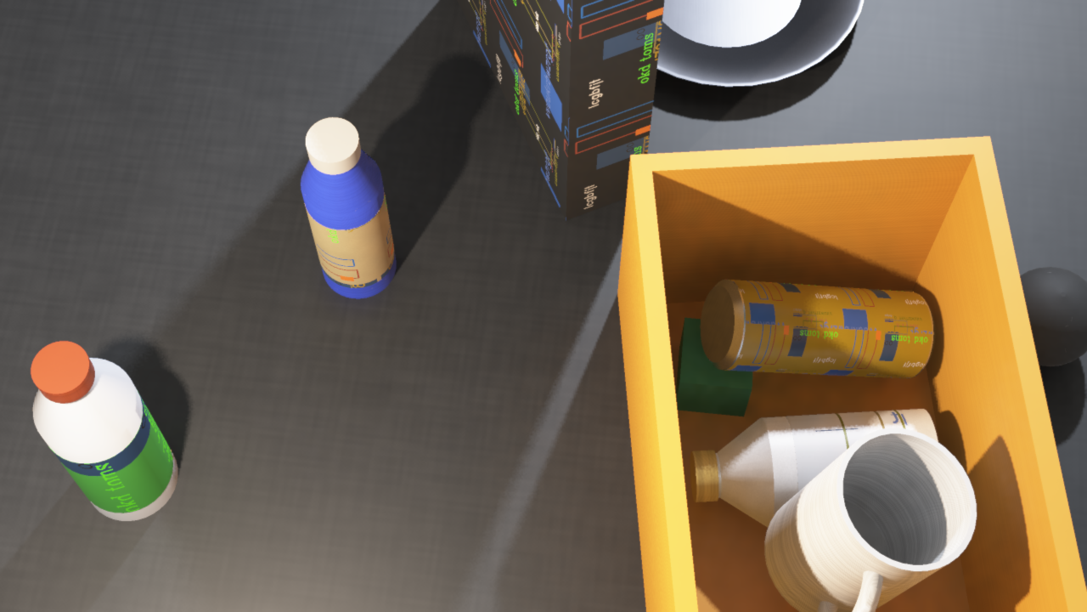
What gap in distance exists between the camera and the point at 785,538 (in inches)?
34.54

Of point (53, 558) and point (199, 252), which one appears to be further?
point (199, 252)

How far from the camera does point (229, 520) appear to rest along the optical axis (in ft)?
3.227

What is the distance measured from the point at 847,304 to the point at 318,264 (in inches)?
13.47

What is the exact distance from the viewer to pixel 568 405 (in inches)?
40.02

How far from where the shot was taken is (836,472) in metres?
0.823

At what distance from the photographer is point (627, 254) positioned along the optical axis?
95.9 centimetres

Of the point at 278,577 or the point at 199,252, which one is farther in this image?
the point at 199,252

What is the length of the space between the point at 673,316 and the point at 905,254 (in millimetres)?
150

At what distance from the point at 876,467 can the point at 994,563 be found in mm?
92

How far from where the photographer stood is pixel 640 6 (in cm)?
89.1

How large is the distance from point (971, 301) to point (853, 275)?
0.382ft

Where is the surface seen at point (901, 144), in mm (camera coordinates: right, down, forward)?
(198, -89, 902)

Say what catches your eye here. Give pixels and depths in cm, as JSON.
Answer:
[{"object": "ball", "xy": [1056, 314], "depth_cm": 97.9}, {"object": "bottle", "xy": [102, 432], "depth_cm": 87.6}]

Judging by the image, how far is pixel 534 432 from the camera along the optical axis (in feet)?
3.310

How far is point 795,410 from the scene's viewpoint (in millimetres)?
1012

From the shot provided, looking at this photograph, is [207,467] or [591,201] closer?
[207,467]

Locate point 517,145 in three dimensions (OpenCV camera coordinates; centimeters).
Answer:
(-1.7, -10.8, 110.0)
